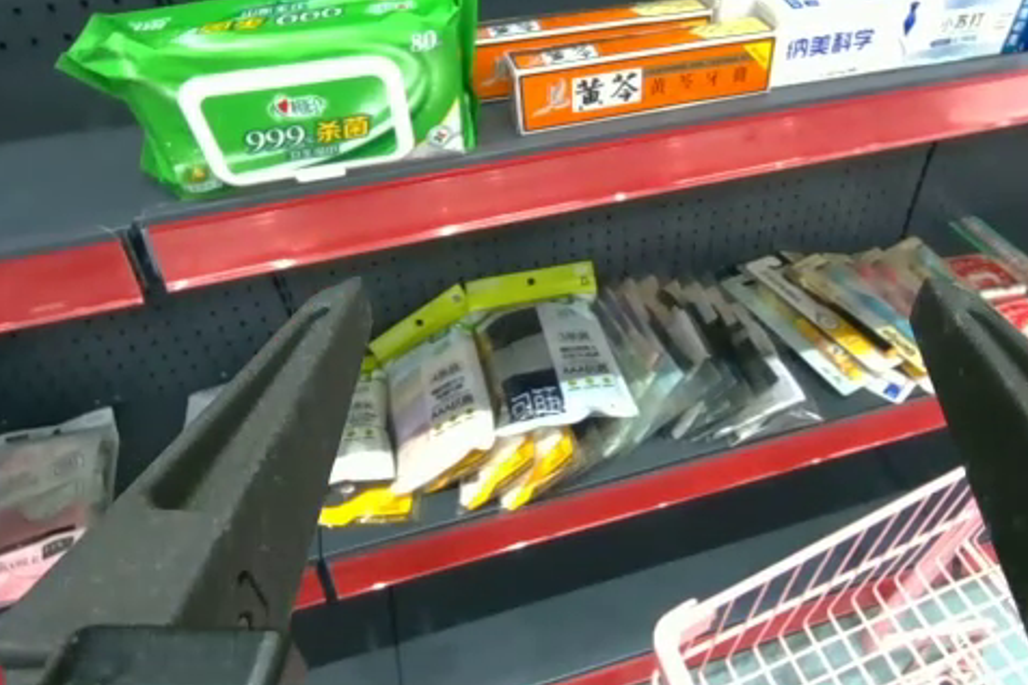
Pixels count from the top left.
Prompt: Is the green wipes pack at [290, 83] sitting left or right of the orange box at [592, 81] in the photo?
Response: left

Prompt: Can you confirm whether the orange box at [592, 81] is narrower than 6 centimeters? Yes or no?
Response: yes

